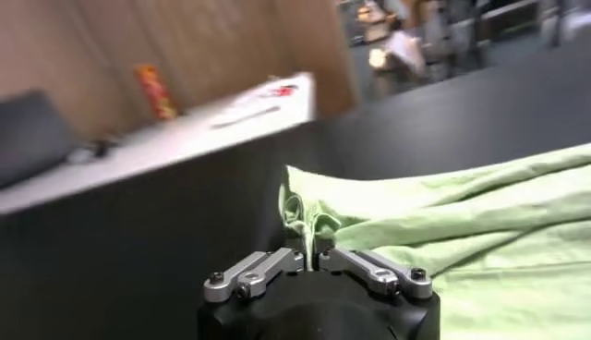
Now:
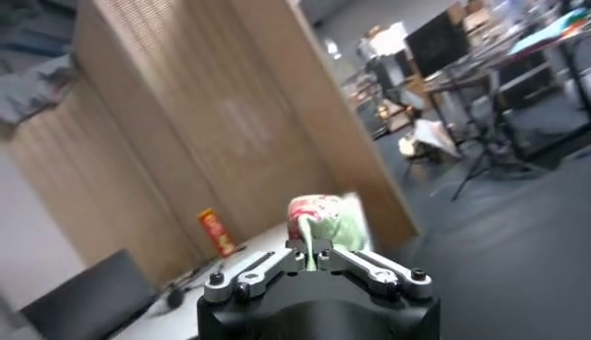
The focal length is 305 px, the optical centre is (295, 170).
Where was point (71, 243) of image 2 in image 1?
out of view
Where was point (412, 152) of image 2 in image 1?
[381, 65]
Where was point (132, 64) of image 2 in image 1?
out of view
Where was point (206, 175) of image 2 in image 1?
[149, 26]
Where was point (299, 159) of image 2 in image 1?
[260, 30]
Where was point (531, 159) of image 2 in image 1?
hidden
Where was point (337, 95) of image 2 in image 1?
out of view
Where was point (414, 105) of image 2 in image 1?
[398, 14]
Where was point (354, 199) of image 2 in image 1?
[307, 78]
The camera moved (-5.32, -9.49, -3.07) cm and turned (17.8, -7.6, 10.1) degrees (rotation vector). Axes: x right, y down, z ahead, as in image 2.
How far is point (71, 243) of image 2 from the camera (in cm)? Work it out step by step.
Same point in image 1: out of view, so can't triangulate
Depth by eye ~ 153.8 cm
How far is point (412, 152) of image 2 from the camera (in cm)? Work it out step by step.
Same point in image 1: (381, 65)
Lens distortion: small
Without the rotation = (381, 65) rotated by (-17.8, 7.6, -10.1) degrees = (408, 145)
Shift in y = 145 - 152 = -7 px, too small to triangulate
Depth by eye ~ 361.0 cm
